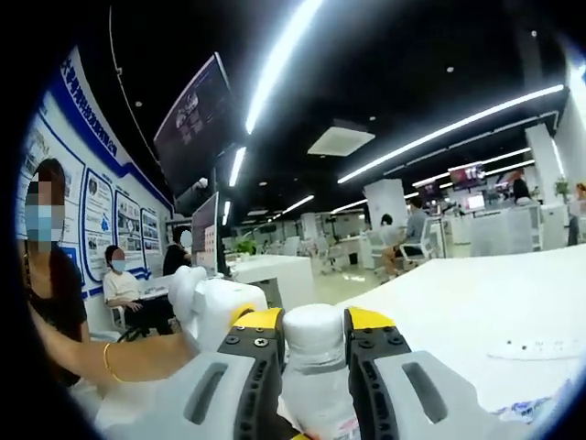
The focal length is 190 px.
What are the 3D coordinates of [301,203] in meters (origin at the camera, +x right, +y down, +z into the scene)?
(-0.256, -0.528, 5.295)

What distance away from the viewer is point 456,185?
2283 mm

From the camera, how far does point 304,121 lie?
279.7 cm

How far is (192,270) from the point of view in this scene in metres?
0.14

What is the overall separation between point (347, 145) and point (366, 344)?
3.60 m

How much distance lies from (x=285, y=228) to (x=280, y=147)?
2.30 m

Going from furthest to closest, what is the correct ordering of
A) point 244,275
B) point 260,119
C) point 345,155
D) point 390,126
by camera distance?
point 345,155 > point 390,126 > point 260,119 > point 244,275

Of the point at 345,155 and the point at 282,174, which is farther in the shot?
the point at 282,174

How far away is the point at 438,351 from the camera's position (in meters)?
0.21

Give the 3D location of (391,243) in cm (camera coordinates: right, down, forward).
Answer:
(137.2, 34.3, 311.6)

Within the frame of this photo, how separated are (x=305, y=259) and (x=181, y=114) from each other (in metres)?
1.63

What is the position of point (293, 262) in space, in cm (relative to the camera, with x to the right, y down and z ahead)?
(-17.0, 38.1, 185.3)

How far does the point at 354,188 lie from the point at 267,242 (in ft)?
9.09

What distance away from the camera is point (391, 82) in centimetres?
195.7

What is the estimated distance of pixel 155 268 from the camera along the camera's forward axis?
2.79m

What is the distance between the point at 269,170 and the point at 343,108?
7.752ft

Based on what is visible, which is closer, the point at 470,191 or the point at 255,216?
the point at 470,191

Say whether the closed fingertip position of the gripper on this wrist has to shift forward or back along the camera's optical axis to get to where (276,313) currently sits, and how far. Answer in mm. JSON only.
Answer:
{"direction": "back", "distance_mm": 28}

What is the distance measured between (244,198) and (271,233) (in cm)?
131.5

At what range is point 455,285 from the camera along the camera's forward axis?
1.451 feet

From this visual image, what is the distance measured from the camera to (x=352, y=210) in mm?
5173

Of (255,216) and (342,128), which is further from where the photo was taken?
(255,216)

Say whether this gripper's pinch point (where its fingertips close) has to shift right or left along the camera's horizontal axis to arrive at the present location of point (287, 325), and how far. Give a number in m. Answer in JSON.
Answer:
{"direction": "left", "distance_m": 0.024}

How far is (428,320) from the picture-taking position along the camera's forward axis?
1.056 feet

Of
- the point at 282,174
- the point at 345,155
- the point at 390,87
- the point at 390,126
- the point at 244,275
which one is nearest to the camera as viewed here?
the point at 244,275

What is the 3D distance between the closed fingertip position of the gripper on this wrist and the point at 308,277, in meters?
1.82

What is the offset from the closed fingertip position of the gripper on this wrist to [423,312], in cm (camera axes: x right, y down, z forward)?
(25.3, 15.4, 24.0)
